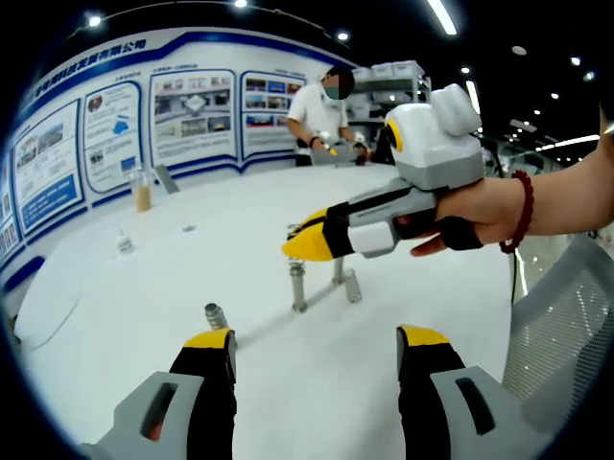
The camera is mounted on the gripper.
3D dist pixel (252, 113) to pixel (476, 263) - 96 inches.
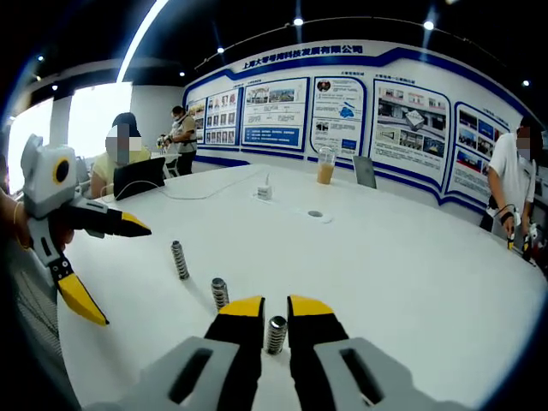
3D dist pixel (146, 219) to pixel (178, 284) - 10 inches.
